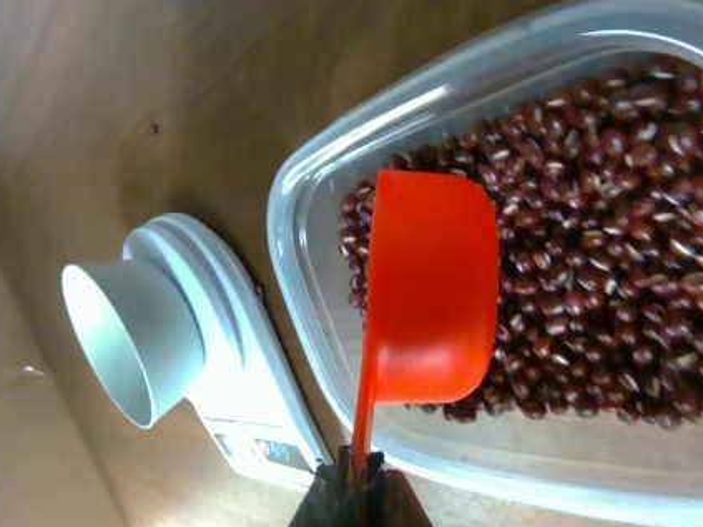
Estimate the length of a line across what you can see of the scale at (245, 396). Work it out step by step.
Physical size ~ 22.1 cm
Edges: (163, 216), (284, 486)
Size in pixels = sqrt((284 - 163)**2 + (486 - 216)**2) = 296 px
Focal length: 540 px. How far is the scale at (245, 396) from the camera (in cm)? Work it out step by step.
Depth = focal length * physical size / size in pixels = 540 * 22.1 / 296 = 40.3 cm
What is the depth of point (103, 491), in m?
1.081
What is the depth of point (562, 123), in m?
0.134
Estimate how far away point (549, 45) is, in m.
0.103
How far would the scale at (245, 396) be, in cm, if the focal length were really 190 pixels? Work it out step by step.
Depth = focal length * physical size / size in pixels = 190 * 22.1 / 296 = 14.2 cm
